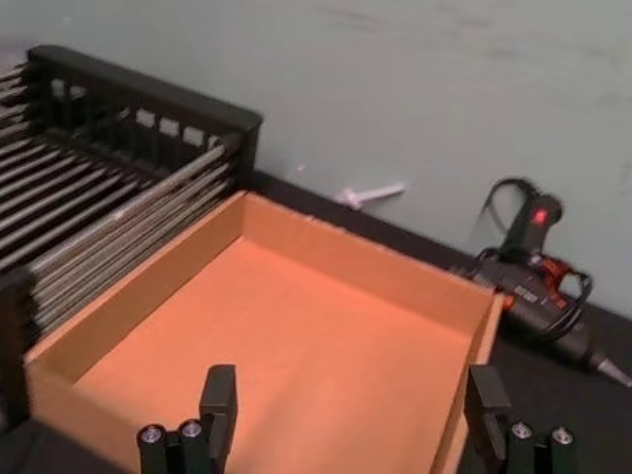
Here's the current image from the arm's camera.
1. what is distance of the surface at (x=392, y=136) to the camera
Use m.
~0.478 meters
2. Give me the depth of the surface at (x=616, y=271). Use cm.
~44.3 centimeters
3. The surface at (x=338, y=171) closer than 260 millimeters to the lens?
No
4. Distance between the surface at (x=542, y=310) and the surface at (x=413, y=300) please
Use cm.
~8.7 centimeters
